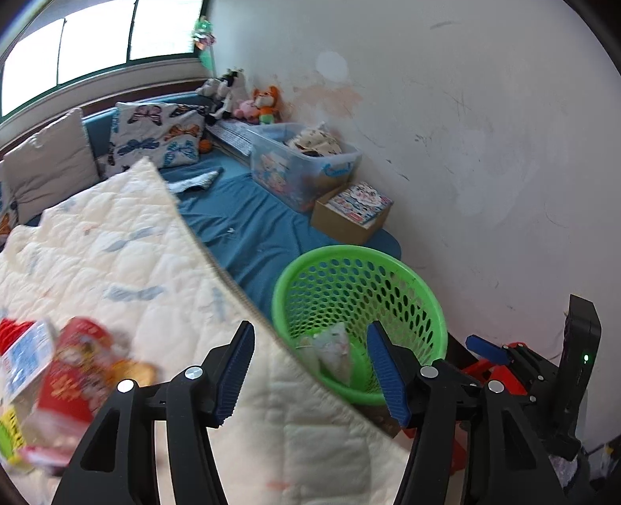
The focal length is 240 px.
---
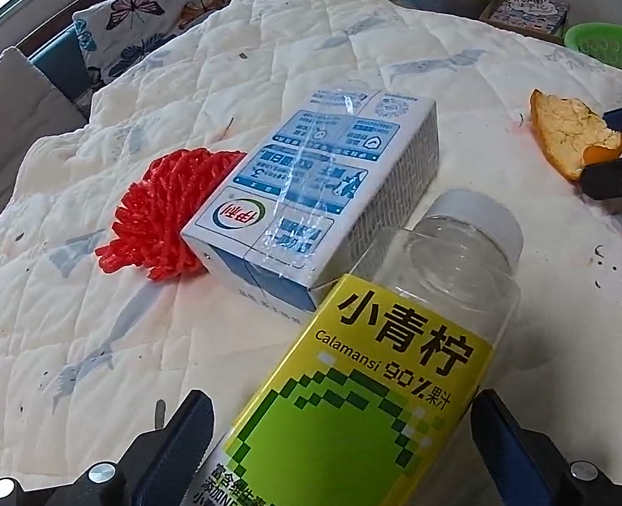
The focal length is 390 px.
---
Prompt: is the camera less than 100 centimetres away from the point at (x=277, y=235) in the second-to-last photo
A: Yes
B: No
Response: A

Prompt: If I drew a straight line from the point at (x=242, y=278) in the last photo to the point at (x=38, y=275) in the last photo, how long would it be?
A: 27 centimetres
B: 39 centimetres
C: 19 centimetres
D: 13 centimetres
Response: C

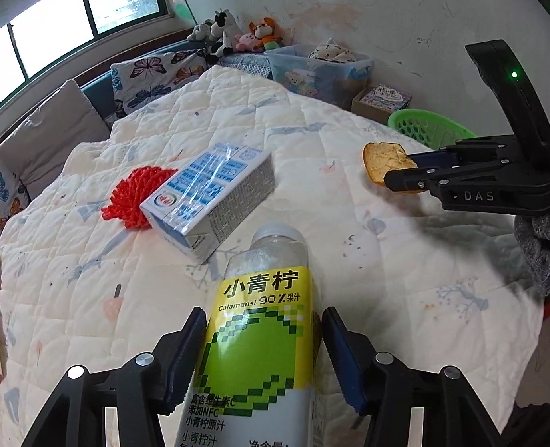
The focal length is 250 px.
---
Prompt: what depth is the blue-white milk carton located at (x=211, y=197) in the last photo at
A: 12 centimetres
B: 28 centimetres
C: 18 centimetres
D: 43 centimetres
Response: C

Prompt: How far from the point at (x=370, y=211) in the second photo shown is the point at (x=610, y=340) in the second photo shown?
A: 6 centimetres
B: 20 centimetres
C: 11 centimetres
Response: C

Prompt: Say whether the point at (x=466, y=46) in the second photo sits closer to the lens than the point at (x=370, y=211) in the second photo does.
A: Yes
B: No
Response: B

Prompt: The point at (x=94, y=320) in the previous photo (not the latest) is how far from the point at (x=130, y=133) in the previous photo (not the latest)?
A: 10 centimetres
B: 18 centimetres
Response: B

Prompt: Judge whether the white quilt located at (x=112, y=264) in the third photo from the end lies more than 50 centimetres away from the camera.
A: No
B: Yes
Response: A

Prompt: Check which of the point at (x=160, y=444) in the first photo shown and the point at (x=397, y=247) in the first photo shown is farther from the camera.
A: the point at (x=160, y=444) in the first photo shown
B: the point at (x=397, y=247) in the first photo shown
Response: B

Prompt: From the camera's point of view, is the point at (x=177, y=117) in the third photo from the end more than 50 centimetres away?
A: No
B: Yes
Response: B

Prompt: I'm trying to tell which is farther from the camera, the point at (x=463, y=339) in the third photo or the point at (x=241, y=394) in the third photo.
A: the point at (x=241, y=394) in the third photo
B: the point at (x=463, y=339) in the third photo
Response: B

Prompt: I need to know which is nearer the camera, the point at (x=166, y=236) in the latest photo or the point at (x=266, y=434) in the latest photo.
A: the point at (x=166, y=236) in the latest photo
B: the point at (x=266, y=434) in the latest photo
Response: B

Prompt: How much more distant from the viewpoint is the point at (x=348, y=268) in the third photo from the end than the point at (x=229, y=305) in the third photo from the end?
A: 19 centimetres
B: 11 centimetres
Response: A

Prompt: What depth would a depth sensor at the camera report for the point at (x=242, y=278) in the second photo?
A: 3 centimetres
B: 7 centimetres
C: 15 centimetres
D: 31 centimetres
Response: C

